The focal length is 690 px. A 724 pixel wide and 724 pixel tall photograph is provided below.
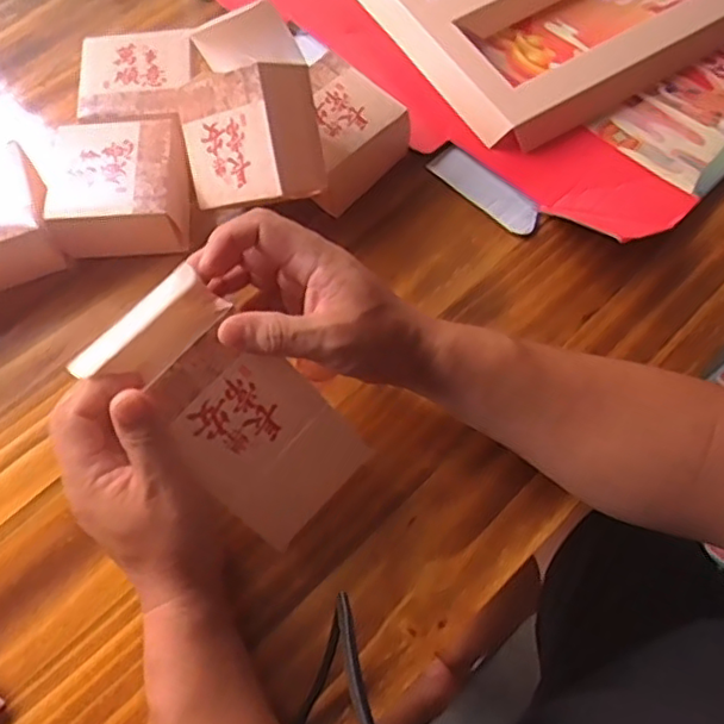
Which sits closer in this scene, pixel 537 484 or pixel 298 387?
pixel 298 387

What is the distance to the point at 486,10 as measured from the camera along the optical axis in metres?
0.61

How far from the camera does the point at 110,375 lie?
385 mm

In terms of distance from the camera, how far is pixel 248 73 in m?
0.45

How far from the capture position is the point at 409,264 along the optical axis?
53.6cm

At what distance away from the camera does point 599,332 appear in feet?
1.64

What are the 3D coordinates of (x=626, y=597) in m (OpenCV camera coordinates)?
(0.297, 0.264, 0.778)

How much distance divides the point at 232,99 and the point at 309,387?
206mm

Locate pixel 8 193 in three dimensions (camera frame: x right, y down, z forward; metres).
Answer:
(-0.254, -0.121, 0.500)

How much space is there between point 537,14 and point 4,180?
469mm

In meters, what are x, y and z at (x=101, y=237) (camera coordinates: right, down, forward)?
(-0.193, -0.092, 0.515)

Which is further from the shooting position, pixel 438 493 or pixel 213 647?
pixel 438 493

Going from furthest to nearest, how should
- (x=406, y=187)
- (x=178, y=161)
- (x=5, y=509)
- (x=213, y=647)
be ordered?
(x=406, y=187), (x=178, y=161), (x=5, y=509), (x=213, y=647)

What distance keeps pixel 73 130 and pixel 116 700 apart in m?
0.40

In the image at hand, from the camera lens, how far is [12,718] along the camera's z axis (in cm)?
40.7

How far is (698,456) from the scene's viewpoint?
1.289 ft

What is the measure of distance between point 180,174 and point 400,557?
0.31m

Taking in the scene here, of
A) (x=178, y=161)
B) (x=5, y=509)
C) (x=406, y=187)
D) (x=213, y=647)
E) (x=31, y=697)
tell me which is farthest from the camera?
(x=406, y=187)

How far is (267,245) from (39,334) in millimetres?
225

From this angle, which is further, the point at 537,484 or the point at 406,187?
the point at 406,187

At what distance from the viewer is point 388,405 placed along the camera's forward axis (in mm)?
485

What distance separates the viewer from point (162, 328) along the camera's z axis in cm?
39.6

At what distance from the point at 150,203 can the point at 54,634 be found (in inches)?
11.34
